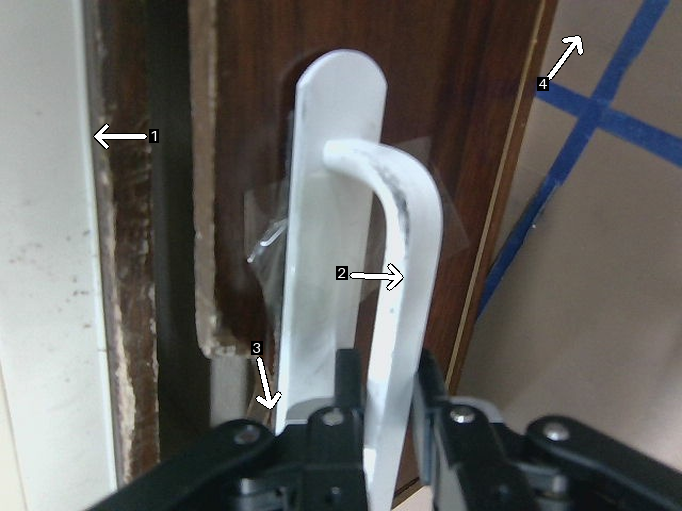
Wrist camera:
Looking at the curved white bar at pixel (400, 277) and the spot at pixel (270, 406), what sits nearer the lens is the curved white bar at pixel (400, 277).
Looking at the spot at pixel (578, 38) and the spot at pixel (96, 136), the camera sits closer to the spot at pixel (96, 136).
